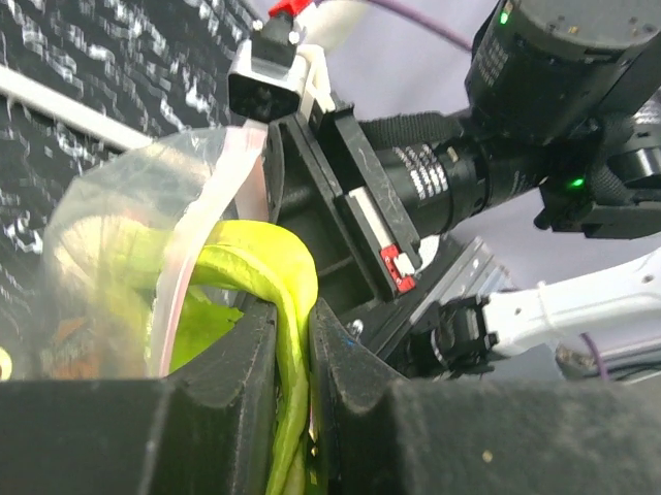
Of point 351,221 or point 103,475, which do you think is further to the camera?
point 351,221

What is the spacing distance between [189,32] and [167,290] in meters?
0.687

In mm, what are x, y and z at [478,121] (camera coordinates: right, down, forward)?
(71, -61, 220)

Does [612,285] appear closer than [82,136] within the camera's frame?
Yes

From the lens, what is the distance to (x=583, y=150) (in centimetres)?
23.2

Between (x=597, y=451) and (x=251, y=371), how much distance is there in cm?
6.1

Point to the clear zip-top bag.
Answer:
(107,206)

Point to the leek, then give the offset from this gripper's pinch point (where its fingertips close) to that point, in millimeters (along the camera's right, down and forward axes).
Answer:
(269, 263), offset (-5, -15, -21)

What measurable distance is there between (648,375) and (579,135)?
2.188ft

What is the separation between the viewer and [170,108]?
1.979 feet

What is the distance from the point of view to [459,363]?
53.8cm

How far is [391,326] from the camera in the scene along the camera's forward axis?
0.645 metres

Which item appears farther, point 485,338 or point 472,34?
point 472,34

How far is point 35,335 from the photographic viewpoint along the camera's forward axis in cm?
40.1

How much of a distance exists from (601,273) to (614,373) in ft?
1.311

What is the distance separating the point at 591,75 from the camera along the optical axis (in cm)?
17.2

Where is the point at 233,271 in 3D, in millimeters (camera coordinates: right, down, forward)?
(-29, 7, 130)

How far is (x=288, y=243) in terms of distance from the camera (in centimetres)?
13.4

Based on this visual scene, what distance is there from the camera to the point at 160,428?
1.38 inches
